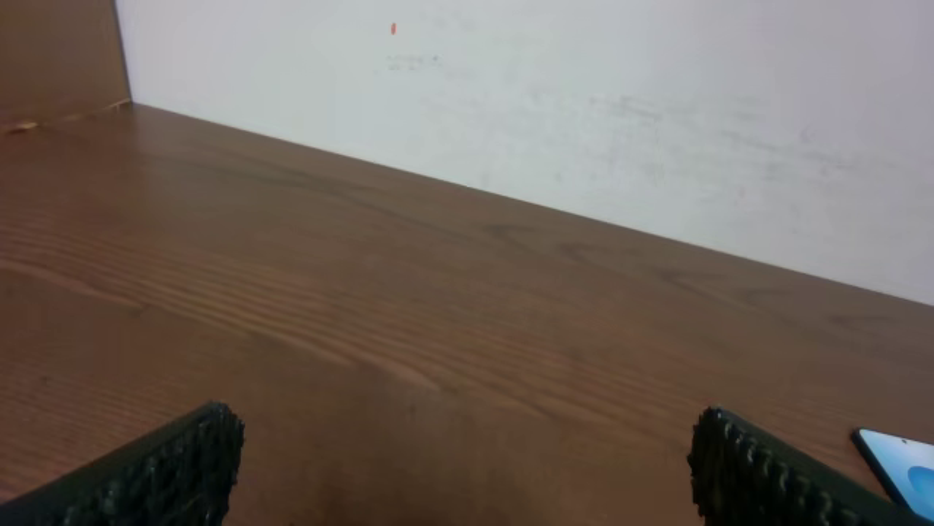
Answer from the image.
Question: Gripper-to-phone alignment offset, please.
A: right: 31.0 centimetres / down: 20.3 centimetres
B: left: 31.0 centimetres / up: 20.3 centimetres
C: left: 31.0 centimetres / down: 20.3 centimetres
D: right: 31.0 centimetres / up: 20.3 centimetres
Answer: A

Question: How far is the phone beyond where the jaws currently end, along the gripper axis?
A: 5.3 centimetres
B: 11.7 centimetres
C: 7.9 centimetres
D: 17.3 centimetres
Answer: D

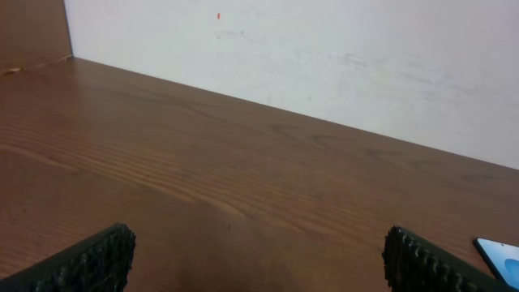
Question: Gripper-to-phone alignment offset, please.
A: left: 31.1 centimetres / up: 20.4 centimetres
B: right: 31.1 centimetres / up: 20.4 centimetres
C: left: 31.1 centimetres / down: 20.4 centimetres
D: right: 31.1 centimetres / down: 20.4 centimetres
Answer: D

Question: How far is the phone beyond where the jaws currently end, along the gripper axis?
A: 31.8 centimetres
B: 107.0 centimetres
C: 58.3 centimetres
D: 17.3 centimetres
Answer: D

